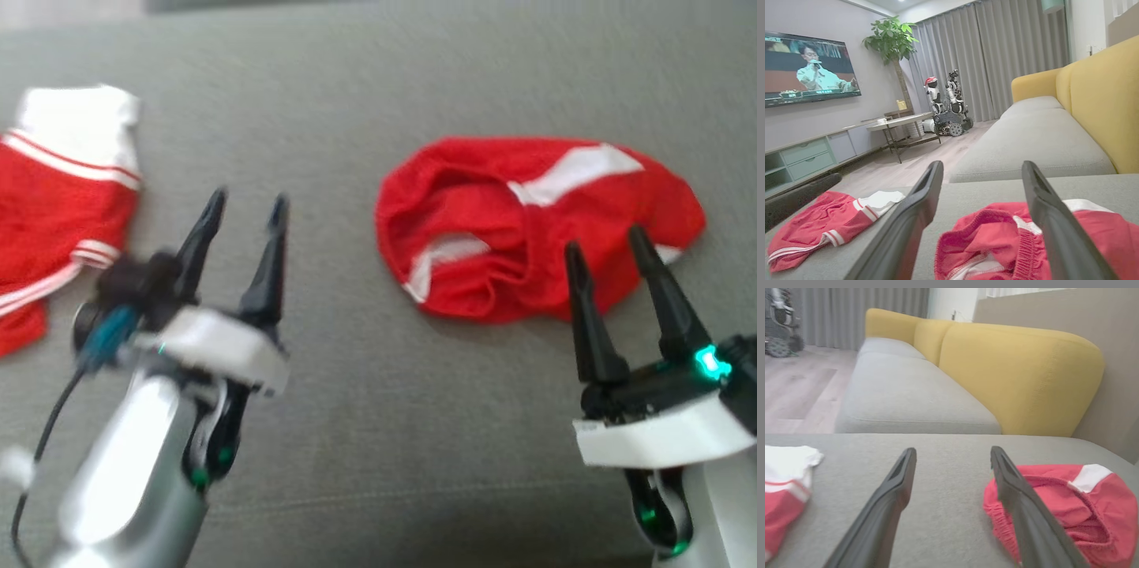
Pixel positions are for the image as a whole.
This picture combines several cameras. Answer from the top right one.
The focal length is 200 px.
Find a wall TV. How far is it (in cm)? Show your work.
Position in the image: (793, 64)
Endpoints: (789, 34), (798, 103)
Apparent size = sqrt((798 - 789)^2 + (103 - 34)^2) = 70 px
Actual size ≈ 73.1 cm
Distance from the camera = focal length * actual size / apparent size = 200 * 73.1 / 70 = 208.9 cm
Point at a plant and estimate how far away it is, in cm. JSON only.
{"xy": [892, 36], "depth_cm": 306.5}
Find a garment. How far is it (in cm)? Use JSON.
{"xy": [1125, 247], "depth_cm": 17.6}
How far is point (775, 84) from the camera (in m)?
1.84
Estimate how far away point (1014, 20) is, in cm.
329.9
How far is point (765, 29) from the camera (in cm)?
181.3
